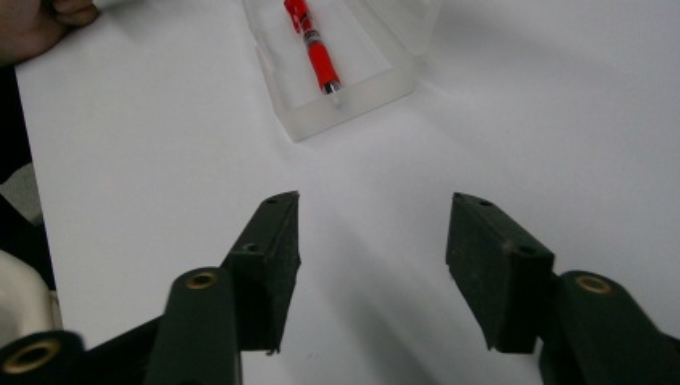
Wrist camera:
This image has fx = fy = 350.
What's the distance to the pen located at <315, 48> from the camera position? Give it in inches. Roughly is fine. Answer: 8 in
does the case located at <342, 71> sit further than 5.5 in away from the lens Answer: yes
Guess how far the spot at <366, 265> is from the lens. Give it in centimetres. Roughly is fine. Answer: 13 cm
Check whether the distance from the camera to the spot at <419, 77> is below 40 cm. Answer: yes
